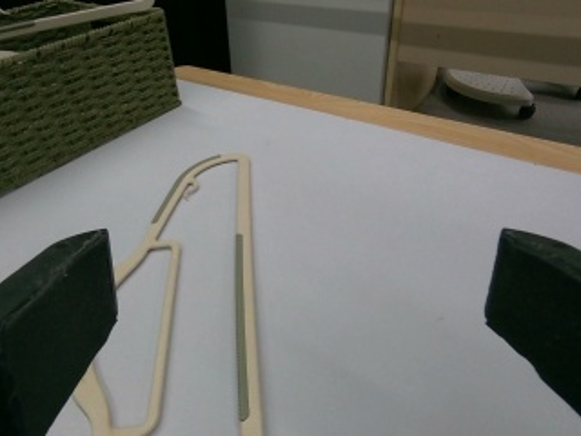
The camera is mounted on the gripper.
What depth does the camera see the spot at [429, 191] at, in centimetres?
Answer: Estimated at 35.7 cm.
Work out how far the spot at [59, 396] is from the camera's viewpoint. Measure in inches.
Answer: Close to 2.6 in.
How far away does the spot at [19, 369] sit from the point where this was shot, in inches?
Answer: About 2.2 in.
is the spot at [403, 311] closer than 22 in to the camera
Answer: yes
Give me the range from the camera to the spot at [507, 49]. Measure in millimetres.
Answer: 1257 mm.
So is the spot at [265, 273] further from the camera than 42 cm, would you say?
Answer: no
